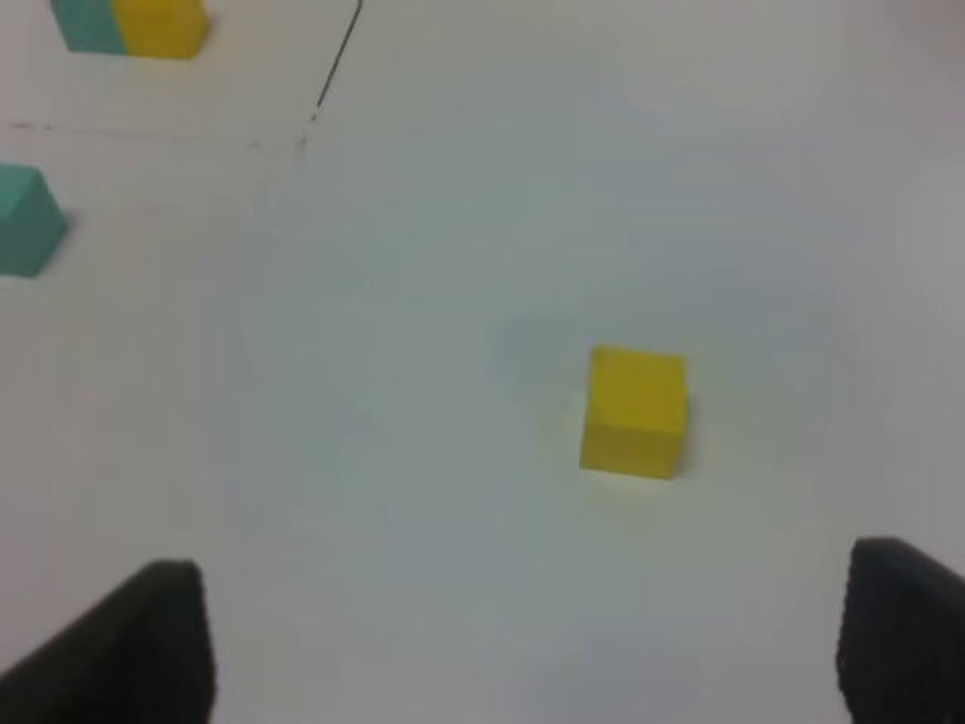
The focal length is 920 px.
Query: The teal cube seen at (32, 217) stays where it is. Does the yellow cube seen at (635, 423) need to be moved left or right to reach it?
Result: Left.
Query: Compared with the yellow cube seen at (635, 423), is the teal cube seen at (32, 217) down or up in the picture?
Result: Up.
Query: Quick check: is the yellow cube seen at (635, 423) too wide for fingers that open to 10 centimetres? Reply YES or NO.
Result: NO.
